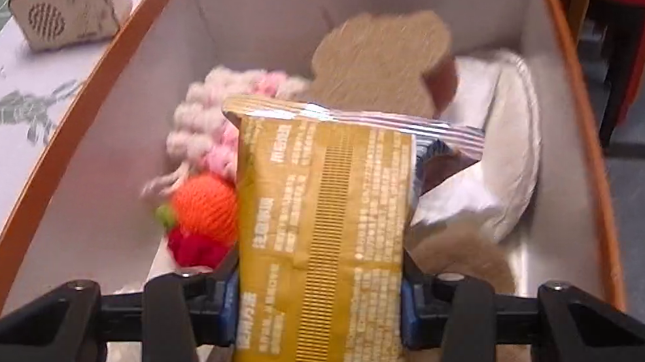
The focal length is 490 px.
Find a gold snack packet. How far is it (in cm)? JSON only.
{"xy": [320, 221], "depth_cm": 11.2}
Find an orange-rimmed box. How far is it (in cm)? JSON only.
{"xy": [582, 115], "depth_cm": 15.9}
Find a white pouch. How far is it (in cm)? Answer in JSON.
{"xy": [496, 154], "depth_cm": 24.1}
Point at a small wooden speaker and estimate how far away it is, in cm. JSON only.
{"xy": [70, 11], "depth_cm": 39.8}
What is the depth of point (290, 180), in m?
0.12
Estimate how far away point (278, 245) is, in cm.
11.0
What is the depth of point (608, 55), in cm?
123.3
